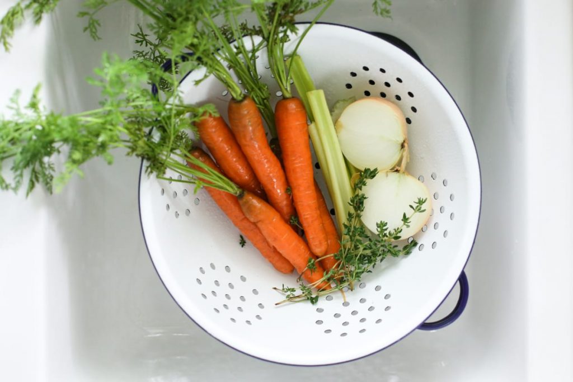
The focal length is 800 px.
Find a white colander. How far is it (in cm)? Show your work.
Position in the image: (382, 292)
Endpoints: (201, 326), (455, 104)
Apparent size = sqrt((455 - 201)^2 + (326 - 104)^2) = 337 px
True size ≈ 29.0 cm
Distance = focal length * true size / apparent size = 800 * 29.0 / 337 = 68.8 cm
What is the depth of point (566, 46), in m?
0.683
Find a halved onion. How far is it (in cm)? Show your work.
Position in the image: (372, 133)
Endpoints: (356, 100), (389, 169)
Apparent size = sqrt((389 - 356)^2 + (169 - 100)^2) = 76 px
True size ≈ 6.6 cm
Distance = focal length * true size / apparent size = 800 * 6.6 / 76 = 69.5 cm
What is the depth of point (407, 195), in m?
0.689
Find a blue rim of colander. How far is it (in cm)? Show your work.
Position in the image: (461, 279)
Endpoints: (140, 165), (467, 259)
Apparent size = sqrt((467 - 140)^2 + (259 - 165)^2) = 340 px
True size ≈ 30.1 cm
Distance = focal length * true size / apparent size = 800 * 30.1 / 340 = 70.8 cm
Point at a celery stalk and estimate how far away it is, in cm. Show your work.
Position in the image: (332, 156)
Endpoints: (315, 90), (342, 230)
Apparent size = sqrt((342 - 315)^2 + (230 - 90)^2) = 143 px
True size ≈ 12.7 cm
Distance = focal length * true size / apparent size = 800 * 12.7 / 143 = 71.0 cm
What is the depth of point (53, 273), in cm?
68.9
